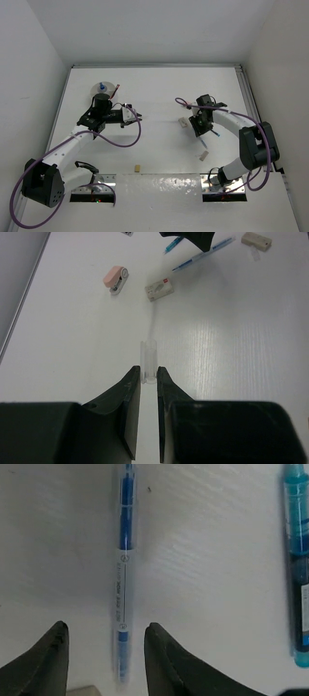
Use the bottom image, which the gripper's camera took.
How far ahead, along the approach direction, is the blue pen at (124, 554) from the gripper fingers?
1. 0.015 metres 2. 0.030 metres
2. 0.030 metres
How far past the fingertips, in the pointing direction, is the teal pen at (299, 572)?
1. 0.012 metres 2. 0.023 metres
2. 0.023 metres
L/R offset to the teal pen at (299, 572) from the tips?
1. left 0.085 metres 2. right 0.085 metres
2. right 0.085 metres
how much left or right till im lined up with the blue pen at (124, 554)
right 0.008 metres
